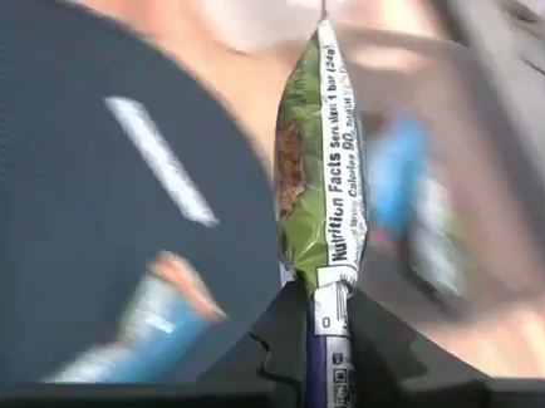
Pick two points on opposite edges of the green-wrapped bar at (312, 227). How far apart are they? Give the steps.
Physical size ≈ 2.0 cm
Endpoints: (278, 229), (367, 224)
Size in pixels = √((367 - 278)² + (229 - 224)²) = 89 px
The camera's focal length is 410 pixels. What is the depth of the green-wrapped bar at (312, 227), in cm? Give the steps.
Depth = focal length × physical size / size in pixels = 410 × 2.0 / 89 = 9.2 cm
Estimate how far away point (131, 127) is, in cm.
26.0
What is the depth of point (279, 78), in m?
0.330
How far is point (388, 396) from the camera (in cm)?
6.0
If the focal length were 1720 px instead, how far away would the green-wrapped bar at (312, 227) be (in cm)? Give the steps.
Depth = focal length × physical size / size in pixels = 1720 × 2.0 / 89 = 38.7 cm
